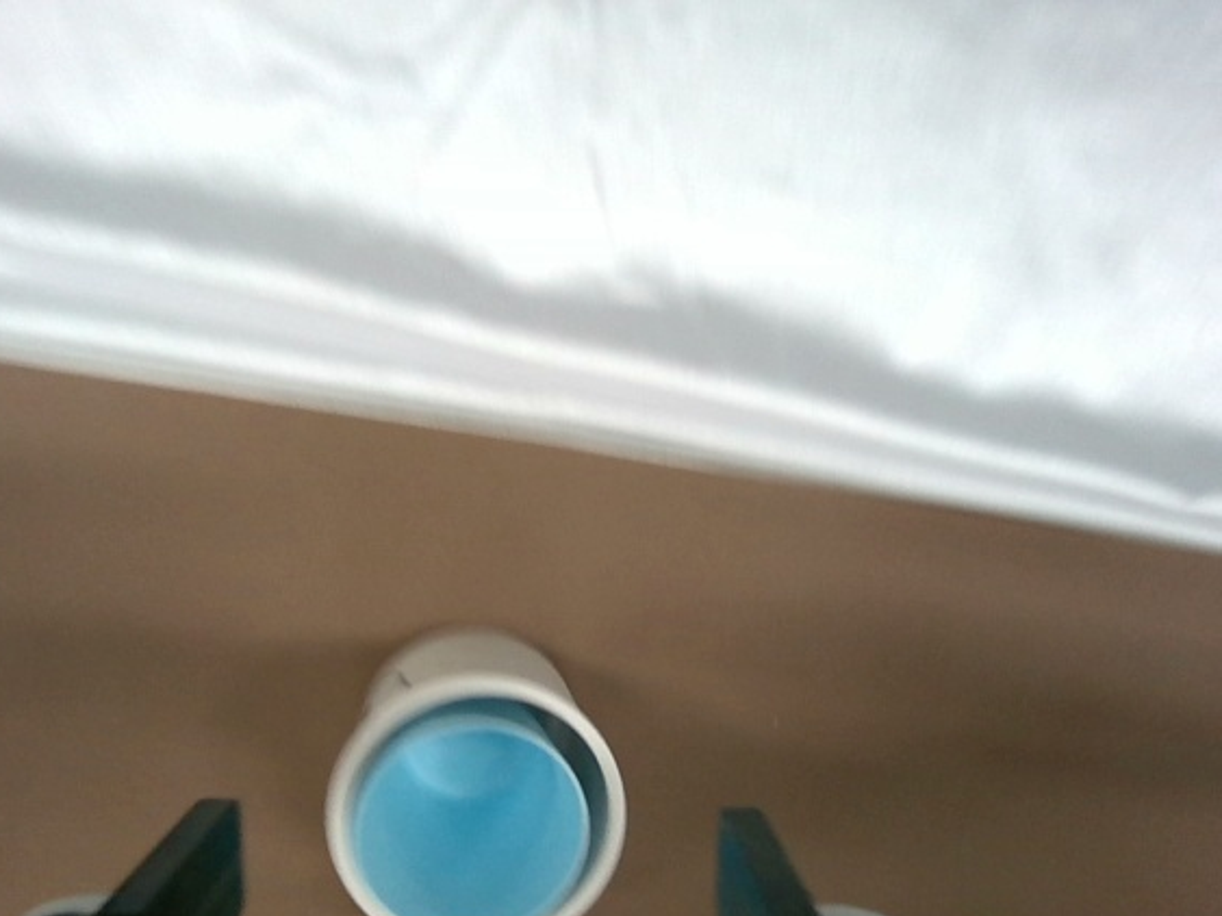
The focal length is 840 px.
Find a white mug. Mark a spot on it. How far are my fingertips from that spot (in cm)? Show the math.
Where the fingertips would meet: pixel (481, 848), depth ≈ 16.4 cm
White mug: pixel (465, 654), depth ≈ 29.8 cm
Ahead = object depth - fingertip depth = 29.8 - 16.4 = 13.4 cm
Right of the fingertips ≈ -1.4 cm
Down from the fingertips ≈ -1.8 cm
Distance = √(ahead² + right² + down²) = √(13.4² + (-1.4)² + (-1.8)²) = 13.6 cm
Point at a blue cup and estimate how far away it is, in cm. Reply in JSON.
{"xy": [469, 830], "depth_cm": 31.0}
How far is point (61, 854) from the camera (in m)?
0.335
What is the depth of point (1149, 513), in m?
0.359
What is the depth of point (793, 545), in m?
0.347
